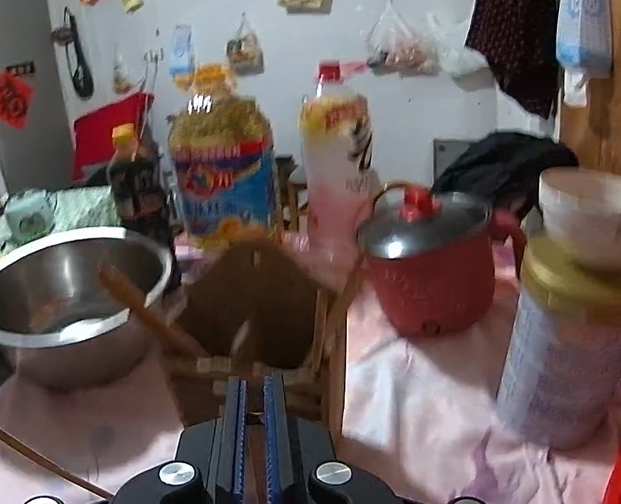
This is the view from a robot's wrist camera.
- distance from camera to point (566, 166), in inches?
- Approx. 37.5 in
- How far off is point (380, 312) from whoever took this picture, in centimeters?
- Approx. 57.3 cm
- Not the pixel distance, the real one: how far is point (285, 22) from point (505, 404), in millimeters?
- Approx. 2532 mm
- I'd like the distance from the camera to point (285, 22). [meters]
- Approx. 2.369 m
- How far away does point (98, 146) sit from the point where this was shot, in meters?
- Approx. 2.685 m
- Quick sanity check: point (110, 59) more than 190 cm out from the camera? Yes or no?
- Yes
